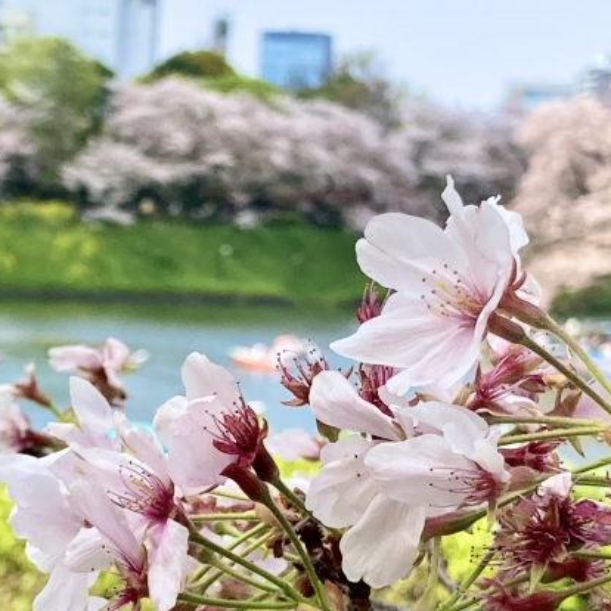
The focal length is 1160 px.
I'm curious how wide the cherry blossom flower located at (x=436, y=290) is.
0.037 m.
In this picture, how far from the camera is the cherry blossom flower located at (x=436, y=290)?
0.204 m.
